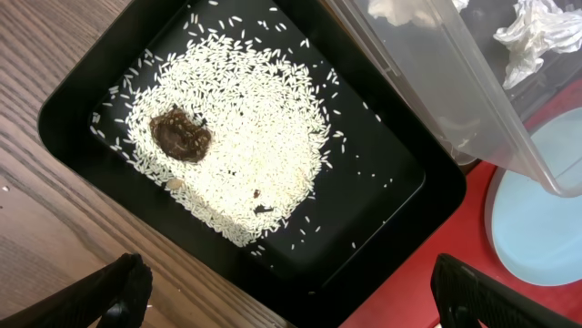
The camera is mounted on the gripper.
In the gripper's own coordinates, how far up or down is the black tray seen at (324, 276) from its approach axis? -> Shift 148 mm down.
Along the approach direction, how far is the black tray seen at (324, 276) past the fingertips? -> Looks like 137 mm.
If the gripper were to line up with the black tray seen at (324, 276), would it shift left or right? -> I'd say right.
